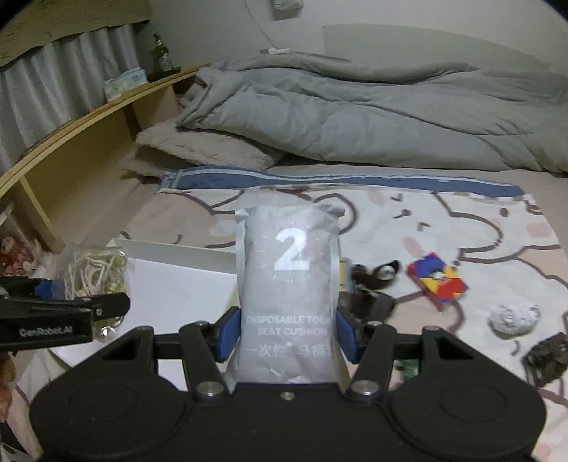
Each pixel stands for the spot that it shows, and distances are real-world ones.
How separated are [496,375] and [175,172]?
0.784 metres

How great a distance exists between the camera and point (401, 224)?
446 millimetres

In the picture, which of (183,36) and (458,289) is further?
(183,36)

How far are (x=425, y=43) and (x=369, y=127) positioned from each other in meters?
0.644

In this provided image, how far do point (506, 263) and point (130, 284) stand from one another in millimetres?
687

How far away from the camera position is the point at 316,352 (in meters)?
0.114

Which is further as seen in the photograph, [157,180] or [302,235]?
[157,180]

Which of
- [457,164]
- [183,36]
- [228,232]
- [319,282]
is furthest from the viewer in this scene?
[183,36]

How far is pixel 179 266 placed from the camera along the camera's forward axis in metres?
0.462

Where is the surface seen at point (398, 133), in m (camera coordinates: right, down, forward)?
(0.285, -0.297, 0.607)

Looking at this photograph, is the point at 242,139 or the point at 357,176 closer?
the point at 357,176

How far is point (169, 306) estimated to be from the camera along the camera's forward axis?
0.397 metres

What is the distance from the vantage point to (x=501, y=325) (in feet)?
0.843

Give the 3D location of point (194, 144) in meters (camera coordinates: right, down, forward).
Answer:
(-0.259, -0.280, 0.649)

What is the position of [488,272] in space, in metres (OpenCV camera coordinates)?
(0.327, 0.041, 0.345)

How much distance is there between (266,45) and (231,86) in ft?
1.808

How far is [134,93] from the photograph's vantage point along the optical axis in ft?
2.181

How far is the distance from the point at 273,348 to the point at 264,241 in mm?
53

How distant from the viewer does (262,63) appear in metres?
0.764

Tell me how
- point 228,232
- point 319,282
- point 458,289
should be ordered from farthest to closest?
1. point 228,232
2. point 458,289
3. point 319,282

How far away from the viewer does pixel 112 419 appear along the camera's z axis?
37mm

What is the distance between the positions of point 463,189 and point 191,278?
585 mm

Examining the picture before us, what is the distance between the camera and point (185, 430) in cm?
4.1
